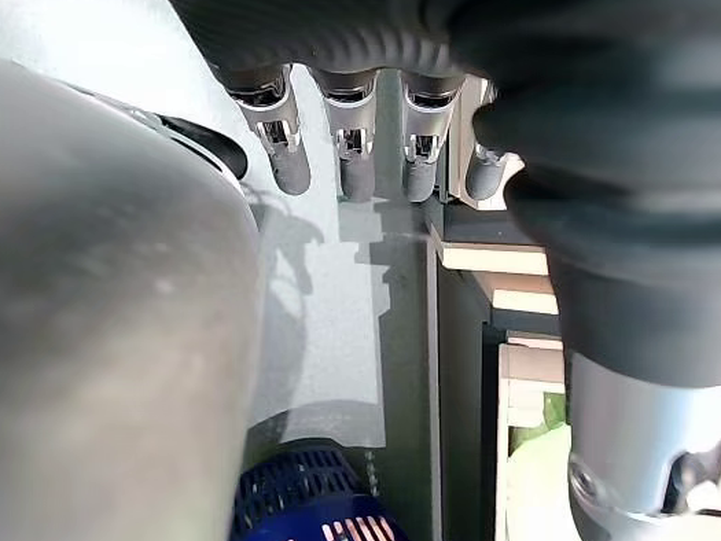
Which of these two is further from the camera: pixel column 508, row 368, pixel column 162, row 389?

pixel column 508, row 368

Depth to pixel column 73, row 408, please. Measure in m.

0.083

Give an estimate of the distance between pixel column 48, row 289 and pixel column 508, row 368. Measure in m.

0.305

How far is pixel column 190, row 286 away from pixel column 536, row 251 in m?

0.236

